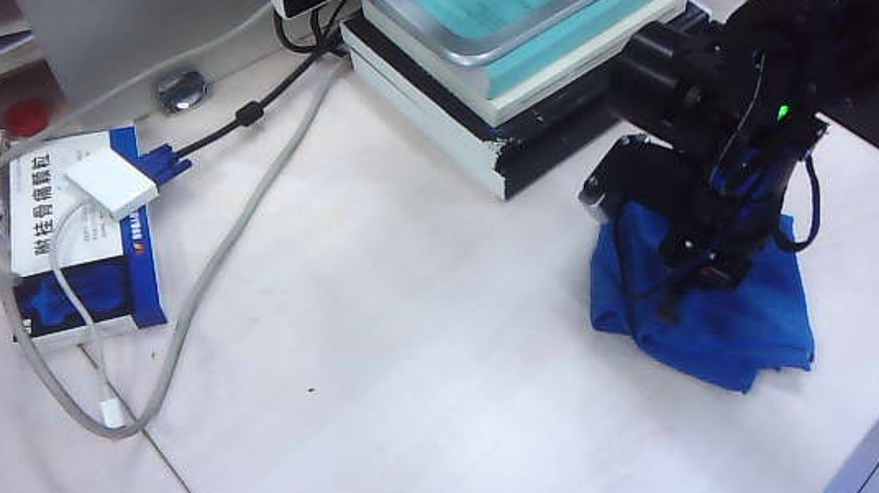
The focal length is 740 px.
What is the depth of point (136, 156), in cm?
60.8
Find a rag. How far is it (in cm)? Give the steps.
Location: (725, 316)
Endpoints: (588, 270), (812, 333)
Size in pixels = √((812 − 588)² + (333 − 270)²) = 233 px
Physical size ≈ 16.8 cm
Distance = focal length × physical size / size in pixels = 740 × 16.8 / 233 = 53.4 cm
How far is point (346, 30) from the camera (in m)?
0.686
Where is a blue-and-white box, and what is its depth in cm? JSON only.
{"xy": [79, 261], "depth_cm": 55.3}
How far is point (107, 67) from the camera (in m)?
0.615
